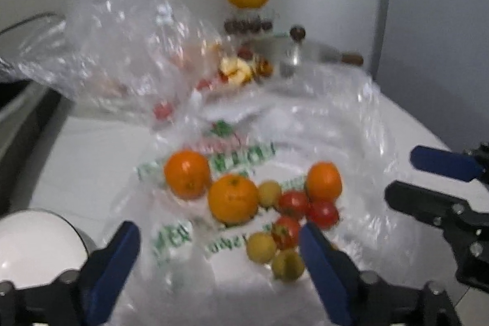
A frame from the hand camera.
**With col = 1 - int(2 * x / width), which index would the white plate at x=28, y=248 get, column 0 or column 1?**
column 1

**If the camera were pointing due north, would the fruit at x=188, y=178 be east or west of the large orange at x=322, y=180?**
west

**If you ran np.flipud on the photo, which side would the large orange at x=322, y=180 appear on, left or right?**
right

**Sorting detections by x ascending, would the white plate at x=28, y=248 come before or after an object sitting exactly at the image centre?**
before

